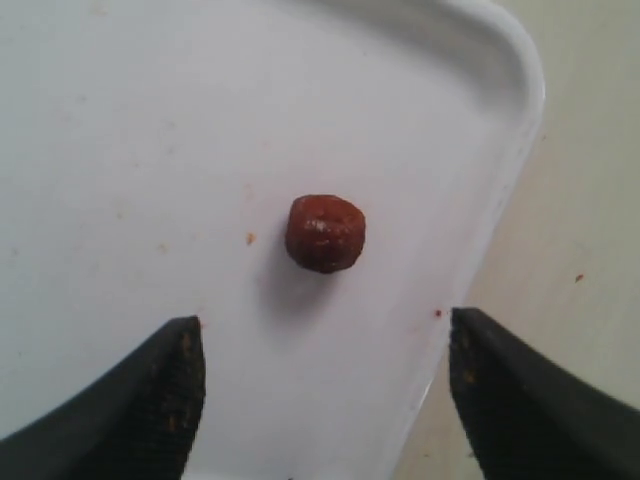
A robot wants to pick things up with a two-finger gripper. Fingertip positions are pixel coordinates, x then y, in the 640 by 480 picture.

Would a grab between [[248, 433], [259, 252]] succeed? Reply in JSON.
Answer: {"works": false, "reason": "slips"}

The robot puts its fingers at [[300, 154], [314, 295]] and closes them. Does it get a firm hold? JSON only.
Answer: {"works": true}

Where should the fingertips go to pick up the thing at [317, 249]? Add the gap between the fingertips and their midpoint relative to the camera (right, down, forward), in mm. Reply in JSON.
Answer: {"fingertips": [[247, 227], [387, 225]], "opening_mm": 45, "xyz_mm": [1, 3, 153]}

